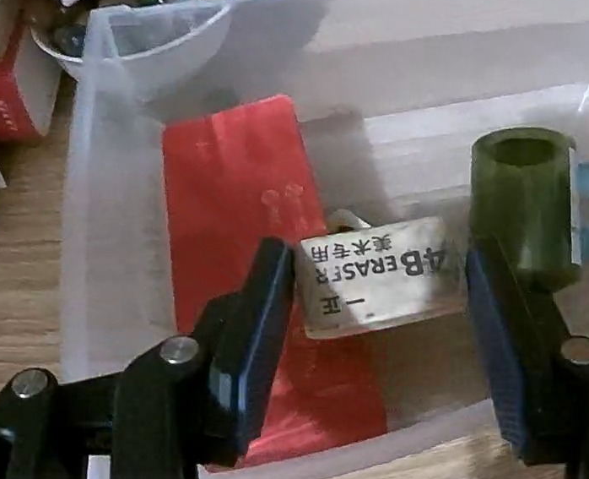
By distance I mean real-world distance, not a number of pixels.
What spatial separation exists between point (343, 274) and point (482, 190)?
3.01 inches

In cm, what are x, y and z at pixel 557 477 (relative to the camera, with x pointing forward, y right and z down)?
(15.5, 8.7, 9.1)

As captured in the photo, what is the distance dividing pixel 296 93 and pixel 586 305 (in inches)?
6.06

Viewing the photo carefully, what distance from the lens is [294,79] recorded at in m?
0.214

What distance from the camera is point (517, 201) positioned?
0.529 ft

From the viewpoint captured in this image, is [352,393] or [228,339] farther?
[352,393]

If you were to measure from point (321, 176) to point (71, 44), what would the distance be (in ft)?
0.416

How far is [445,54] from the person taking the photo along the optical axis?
21.5cm

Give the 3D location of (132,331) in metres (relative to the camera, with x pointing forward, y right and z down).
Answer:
(0.143, -0.047, 0.028)

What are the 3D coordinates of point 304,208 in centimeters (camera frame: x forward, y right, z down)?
(17.5, 0.3, -1.0)

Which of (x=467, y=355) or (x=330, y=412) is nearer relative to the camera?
(x=330, y=412)

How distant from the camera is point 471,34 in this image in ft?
0.677

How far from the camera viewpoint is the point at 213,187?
182 millimetres

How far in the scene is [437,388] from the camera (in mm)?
175

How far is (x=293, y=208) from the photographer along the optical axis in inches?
6.90

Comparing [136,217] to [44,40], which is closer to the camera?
[136,217]

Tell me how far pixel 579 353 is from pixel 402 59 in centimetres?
17.2

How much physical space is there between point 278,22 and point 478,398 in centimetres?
15.8

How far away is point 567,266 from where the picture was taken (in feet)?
0.504

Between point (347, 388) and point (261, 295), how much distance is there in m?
0.060

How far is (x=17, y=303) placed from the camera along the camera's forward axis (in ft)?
0.651

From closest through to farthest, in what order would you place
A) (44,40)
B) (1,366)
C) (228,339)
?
1. (228,339)
2. (1,366)
3. (44,40)

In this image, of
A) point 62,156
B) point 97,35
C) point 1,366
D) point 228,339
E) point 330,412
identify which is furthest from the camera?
point 62,156
